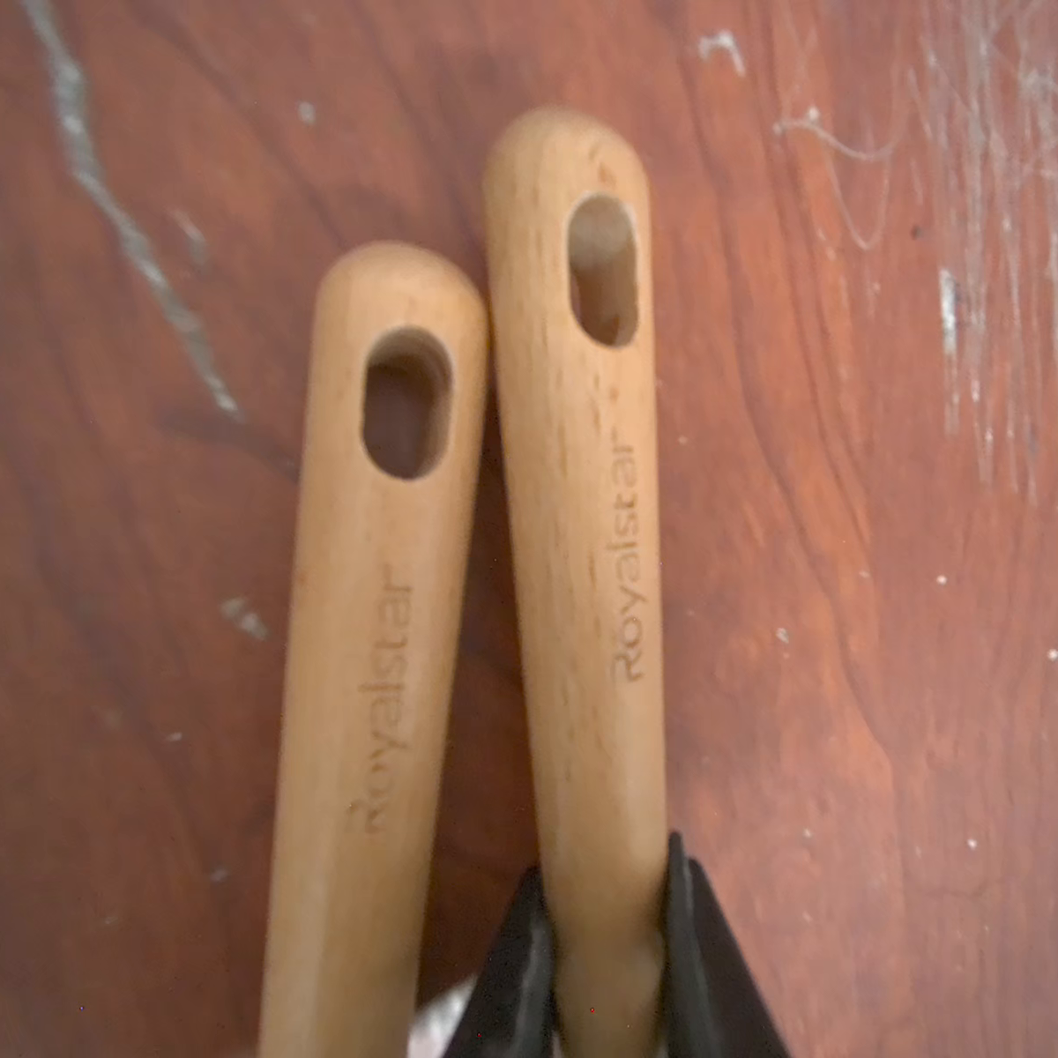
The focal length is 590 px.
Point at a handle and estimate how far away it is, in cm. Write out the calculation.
Position in the image: (399, 310)
Opposite edges: (290, 647), (453, 661)
Span in the image = sqrt((453 - 290)**2 + (661 - 647)**2) = 164 px
Physical span ~ 1.8 cm
Depth = focal length * physical span / span in the image = 590 * 1.8 / 164 = 6.5 cm
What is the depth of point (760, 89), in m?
0.109
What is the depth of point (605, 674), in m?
0.073
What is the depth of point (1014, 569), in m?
0.138
